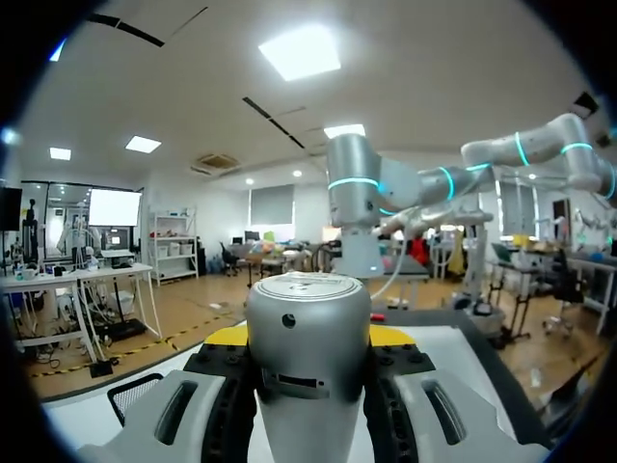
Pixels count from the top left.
Is the camera more than 0.8 m away from the spot at x=271, y=84? Write 1 for yes and 0 for no.
1
How far off is the spot at x=206, y=148 from whoever took this picture?
3.13 m.
is the spot at x=225, y=123 closer than 2 m to the camera
Write 1 for yes and 0 for no.
0
What's the camera's distance to the probe at pixel x=308, y=376?
0.07 m.
Tell me if the spot at x=145, y=288 is nearer to the camera than 5 m. Write 1 for yes and 0 for no.
1
What is the distance between the camera and the spot at x=239, y=100?
1.97 m.
how far apart the spot at x=206, y=148 and the probe at pixel x=308, y=376
4.03 m.
What's the distance from my viewpoint to the spot at x=457, y=286?
3.15 m.
